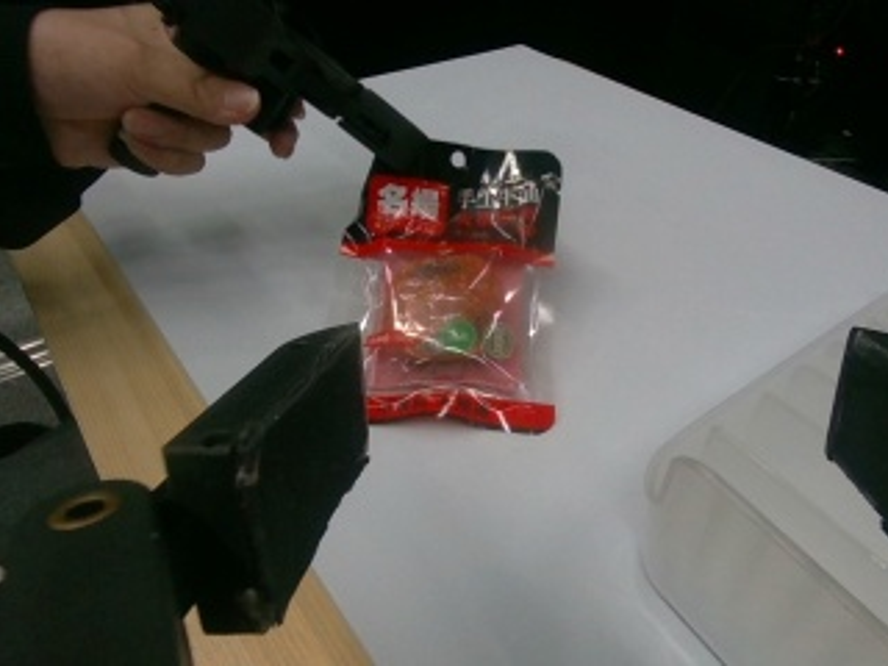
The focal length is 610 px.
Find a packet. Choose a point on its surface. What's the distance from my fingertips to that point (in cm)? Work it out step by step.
Where the fingertips would meet: pixel (585, 367), depth: about 11.2 cm
Packet: pixel (450, 231), depth: about 31.6 cm
Forward = object depth - fingertip depth = 31.6 - 11.2 = 20.4 cm
Right of the fingertips: about -5.4 cm
Down from the fingertips: about -5.9 cm
Total distance = sqrt(forward^2 + right^2 + down^2) = sqrt(20.4^2 + (-5.4)^2 + (-5.9)^2) = 21.9 cm
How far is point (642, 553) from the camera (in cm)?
24.1
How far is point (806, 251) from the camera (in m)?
0.416
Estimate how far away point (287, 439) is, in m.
0.070
